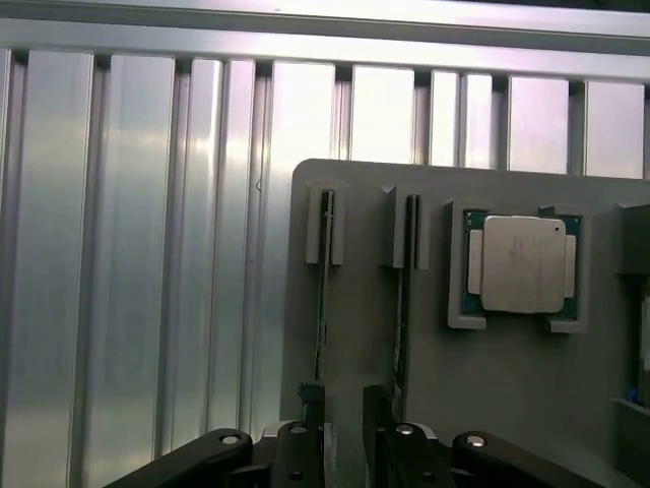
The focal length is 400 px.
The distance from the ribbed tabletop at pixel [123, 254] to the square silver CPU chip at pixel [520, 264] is 185mm.
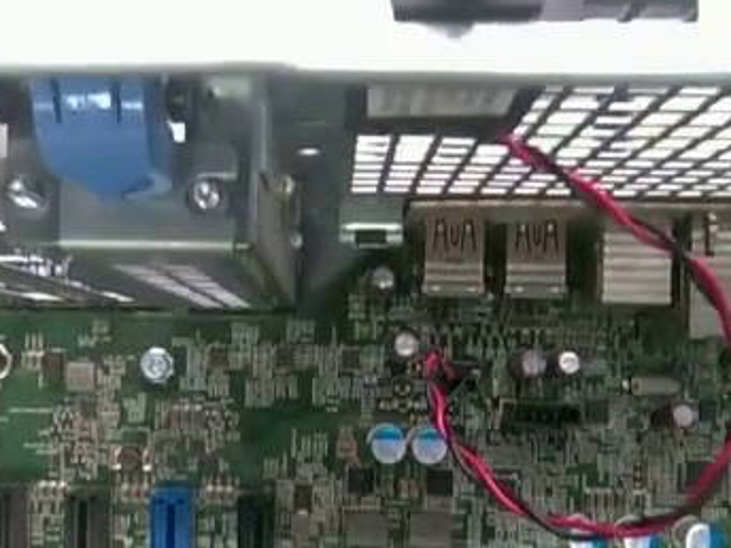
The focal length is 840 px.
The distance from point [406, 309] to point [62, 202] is 120mm.
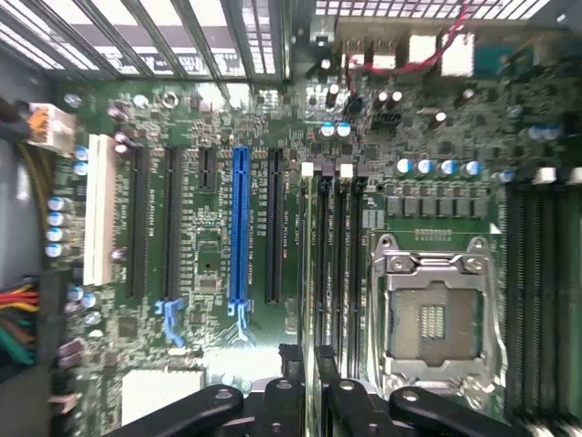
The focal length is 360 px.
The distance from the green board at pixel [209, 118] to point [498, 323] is 214mm.
